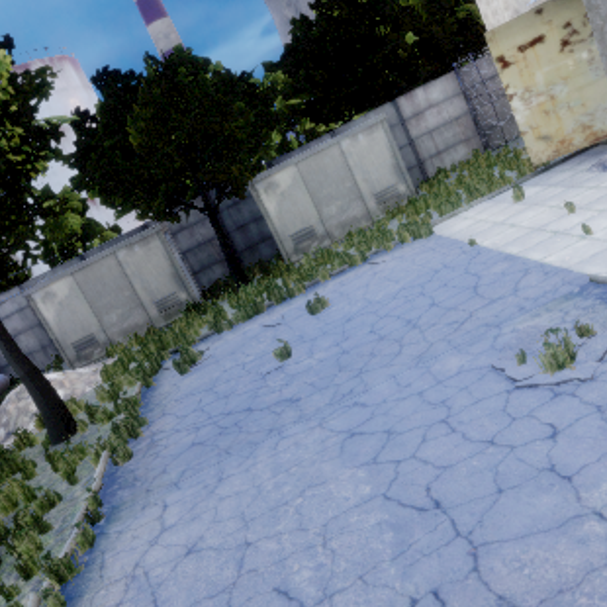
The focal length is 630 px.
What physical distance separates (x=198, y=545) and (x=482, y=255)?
8.88 m

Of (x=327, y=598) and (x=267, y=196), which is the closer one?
(x=327, y=598)

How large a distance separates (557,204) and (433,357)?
23.1ft

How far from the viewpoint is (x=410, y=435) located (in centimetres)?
787

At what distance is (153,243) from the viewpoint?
22.6 metres

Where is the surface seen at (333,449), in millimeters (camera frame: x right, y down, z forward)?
(405, 1976, 8433)

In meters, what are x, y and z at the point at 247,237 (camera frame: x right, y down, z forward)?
(-2.40, -2.78, 26.74)

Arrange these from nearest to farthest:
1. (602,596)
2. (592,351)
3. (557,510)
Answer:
(602,596)
(557,510)
(592,351)

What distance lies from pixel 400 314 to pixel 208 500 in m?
5.59

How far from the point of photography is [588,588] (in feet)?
15.2

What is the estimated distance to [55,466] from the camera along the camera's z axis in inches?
505

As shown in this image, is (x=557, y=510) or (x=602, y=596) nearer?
(x=602, y=596)

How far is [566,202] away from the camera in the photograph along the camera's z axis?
13.6 metres

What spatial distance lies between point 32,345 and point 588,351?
24137 millimetres

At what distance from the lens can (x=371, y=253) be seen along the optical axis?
1864 cm

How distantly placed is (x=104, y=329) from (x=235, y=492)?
52.3 feet

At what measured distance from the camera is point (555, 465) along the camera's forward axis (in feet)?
20.0

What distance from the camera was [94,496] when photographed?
10.1 metres

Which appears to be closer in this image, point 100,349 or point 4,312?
point 100,349

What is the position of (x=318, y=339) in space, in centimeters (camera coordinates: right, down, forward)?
(30, 78, 1335)

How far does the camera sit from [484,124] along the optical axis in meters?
26.9

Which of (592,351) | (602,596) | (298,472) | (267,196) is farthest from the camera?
(267,196)

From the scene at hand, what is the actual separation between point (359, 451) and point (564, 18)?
13515 mm
